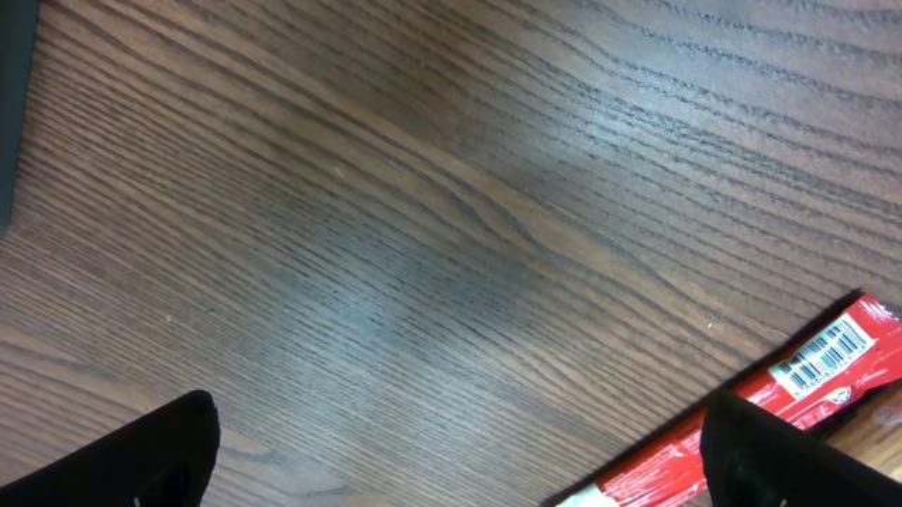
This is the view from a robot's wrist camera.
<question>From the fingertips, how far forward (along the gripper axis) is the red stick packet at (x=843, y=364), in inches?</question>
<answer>Something like 2.3 inches.</answer>
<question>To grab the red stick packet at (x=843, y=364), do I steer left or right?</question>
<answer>Right, that's it.</answer>
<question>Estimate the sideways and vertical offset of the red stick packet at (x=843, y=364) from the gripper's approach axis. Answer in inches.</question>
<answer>It's 5.6 inches right and 1.4 inches down in the gripper's frame.</answer>
